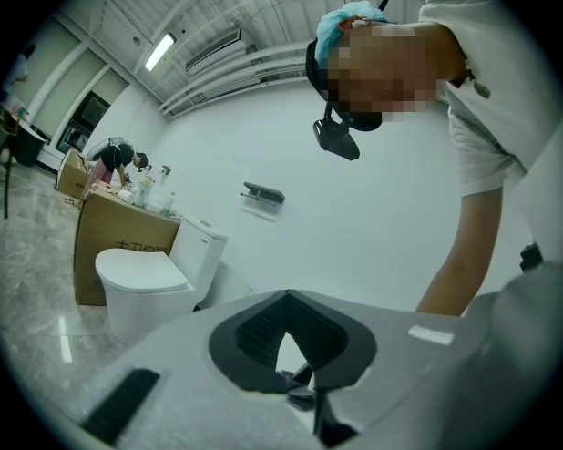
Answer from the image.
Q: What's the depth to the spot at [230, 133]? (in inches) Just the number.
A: 52.2
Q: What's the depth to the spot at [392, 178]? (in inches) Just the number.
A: 27.4
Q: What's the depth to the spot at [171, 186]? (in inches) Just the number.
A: 57.9
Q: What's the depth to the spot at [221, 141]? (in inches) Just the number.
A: 52.5
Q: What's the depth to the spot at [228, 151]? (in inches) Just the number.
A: 48.6
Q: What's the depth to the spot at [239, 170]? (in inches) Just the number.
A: 43.3
